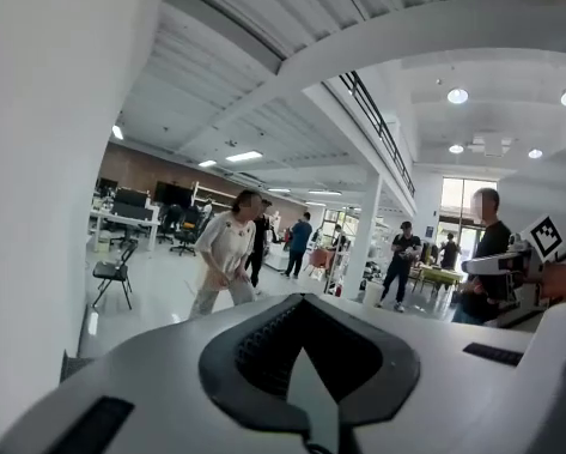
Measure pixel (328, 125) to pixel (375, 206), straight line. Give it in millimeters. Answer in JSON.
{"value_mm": 1838}
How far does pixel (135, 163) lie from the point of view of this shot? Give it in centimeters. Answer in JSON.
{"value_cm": 401.7}
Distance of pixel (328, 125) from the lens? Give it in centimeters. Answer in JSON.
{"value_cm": 187.3}
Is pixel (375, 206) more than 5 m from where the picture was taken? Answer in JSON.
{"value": false}
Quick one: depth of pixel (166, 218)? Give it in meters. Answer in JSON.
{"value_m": 4.502}
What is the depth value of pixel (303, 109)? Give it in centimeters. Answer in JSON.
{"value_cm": 170.1}
